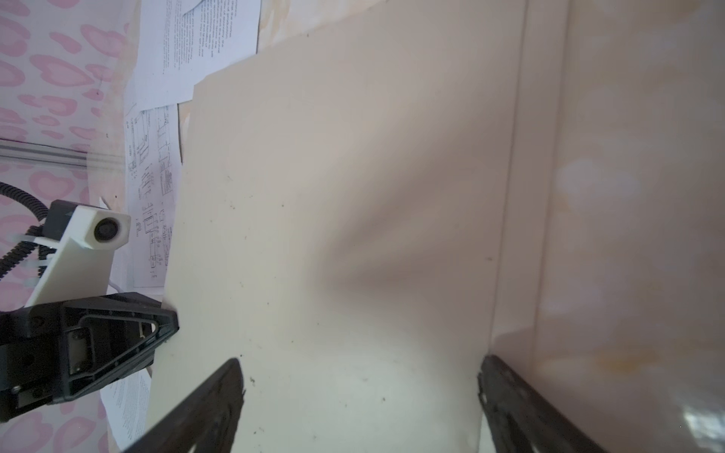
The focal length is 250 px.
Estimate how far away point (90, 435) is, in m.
0.579
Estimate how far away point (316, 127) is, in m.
0.140
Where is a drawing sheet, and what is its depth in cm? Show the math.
Pixel: (149, 126)
Edge pixels: (151, 109), (157, 287)
Size in the image = √((157 − 151)² + (287 − 109)²) = 178 px
Real size ≈ 21.4 cm
Distance = focal length × real size / size in the image = 250 × 21.4 / 178 = 30.1 cm
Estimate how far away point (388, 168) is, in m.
0.116
